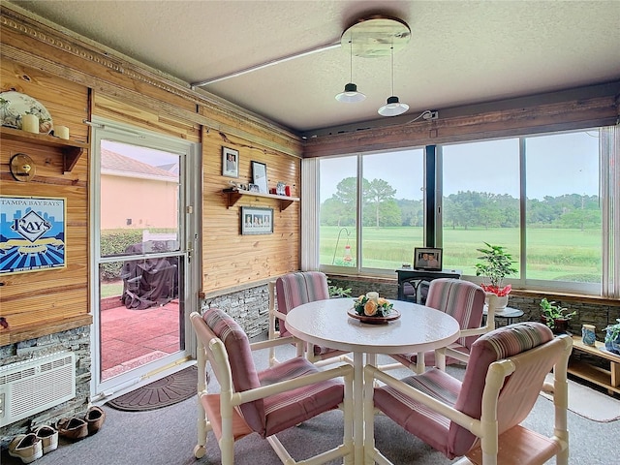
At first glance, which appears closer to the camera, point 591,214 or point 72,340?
point 72,340

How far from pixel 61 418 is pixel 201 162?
2330mm

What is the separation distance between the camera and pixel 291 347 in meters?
3.78

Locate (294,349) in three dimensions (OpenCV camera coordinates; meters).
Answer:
(-0.18, 1.32, 3.74)

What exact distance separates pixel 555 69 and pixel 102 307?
14.1ft

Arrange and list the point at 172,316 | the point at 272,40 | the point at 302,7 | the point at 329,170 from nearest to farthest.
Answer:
the point at 302,7, the point at 272,40, the point at 172,316, the point at 329,170

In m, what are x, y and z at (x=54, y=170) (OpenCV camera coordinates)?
(-1.71, -0.42, 2.22)

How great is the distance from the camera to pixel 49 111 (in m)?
2.20

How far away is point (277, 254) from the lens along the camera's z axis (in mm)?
4488

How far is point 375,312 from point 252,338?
238cm

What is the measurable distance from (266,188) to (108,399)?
2672 millimetres

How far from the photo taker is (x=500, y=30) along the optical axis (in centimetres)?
228

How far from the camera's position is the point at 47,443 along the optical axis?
1.99 metres

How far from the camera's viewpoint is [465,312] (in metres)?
2.52

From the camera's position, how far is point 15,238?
2.02 metres

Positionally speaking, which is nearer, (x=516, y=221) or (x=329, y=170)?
(x=516, y=221)

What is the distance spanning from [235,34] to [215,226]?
1.85m

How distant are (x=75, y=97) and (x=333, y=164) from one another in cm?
318

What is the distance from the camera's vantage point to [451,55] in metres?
2.62

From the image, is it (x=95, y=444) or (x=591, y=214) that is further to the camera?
(x=591, y=214)

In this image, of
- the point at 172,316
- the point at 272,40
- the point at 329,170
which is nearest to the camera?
the point at 272,40

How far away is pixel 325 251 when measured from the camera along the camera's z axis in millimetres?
4867

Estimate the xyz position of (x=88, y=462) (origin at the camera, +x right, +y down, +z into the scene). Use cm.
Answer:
(-128, 133, 192)
